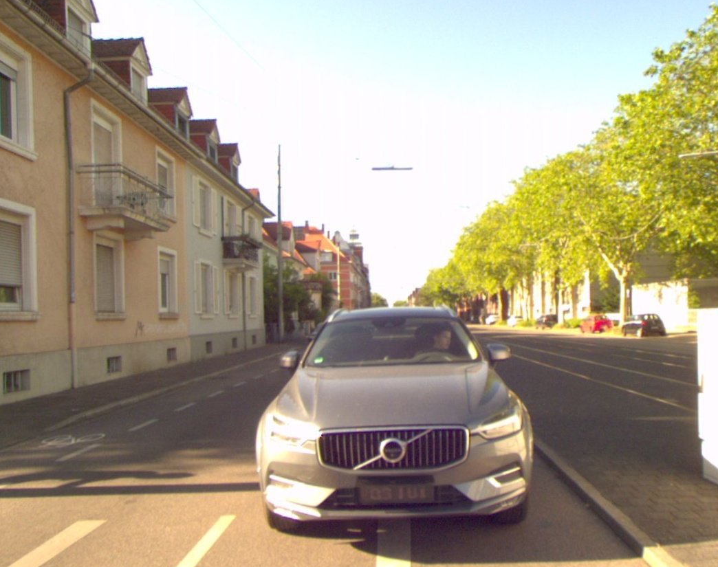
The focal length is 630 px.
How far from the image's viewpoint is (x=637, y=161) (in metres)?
26.8

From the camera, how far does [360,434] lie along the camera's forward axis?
13.1 feet

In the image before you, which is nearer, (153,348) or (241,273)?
(153,348)

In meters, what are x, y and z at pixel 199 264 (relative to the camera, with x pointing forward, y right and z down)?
(23.61, -5.87, -0.65)

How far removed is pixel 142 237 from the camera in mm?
17267

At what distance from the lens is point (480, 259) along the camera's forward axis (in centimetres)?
7520

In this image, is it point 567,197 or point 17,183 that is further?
point 567,197

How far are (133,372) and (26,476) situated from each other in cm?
1042

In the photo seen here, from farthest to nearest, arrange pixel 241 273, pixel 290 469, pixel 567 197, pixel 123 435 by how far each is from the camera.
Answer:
pixel 567 197 > pixel 241 273 > pixel 123 435 > pixel 290 469

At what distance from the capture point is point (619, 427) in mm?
7917

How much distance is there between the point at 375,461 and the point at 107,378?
45.0 ft

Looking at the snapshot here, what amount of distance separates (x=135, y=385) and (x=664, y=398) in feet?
39.9

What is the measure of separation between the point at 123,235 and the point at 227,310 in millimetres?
10405

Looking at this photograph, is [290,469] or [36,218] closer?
[290,469]

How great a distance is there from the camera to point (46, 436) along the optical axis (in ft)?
31.9

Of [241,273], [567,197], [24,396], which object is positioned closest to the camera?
[24,396]

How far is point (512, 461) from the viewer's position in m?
3.96

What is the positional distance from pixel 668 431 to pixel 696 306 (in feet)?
125

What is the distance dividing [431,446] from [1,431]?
343 inches

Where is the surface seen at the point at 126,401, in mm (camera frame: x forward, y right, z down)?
(12891, -4716, 2448)

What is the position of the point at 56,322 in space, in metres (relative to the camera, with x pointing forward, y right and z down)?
(13.79, -6.47, 0.88)

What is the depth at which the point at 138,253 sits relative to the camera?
59.9 ft

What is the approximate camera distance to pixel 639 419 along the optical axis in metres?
8.58
